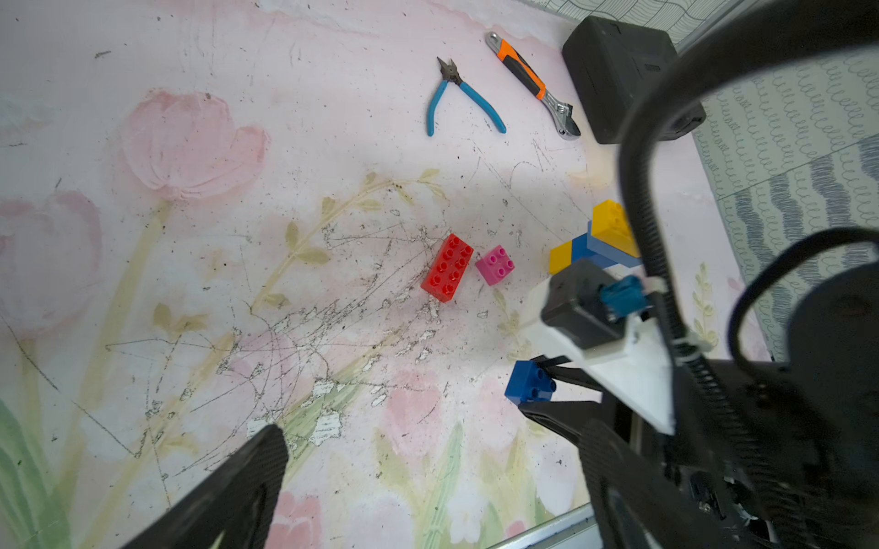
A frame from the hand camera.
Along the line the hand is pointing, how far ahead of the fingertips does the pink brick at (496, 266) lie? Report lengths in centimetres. 25.1 cm
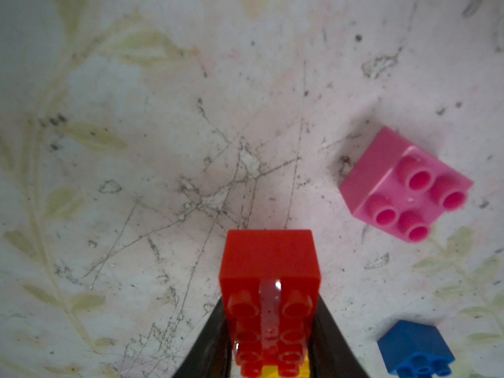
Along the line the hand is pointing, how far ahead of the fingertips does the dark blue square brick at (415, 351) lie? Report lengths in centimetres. 1.4 cm
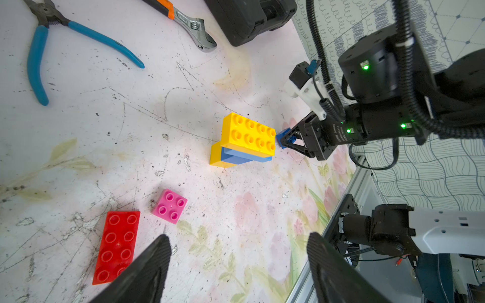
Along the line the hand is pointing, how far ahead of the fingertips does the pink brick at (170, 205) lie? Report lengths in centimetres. 9.9 cm
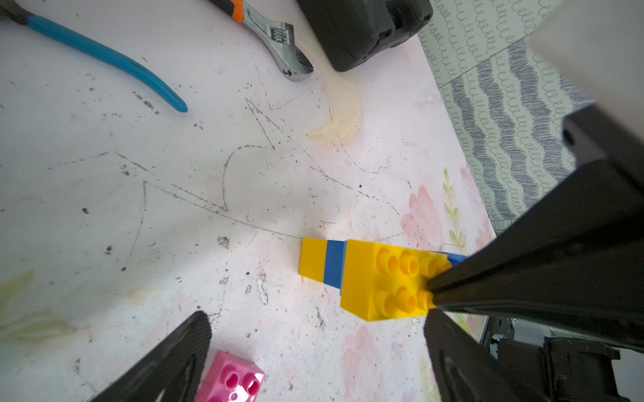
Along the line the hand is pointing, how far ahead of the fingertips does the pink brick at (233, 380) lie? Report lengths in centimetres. 1.6 cm
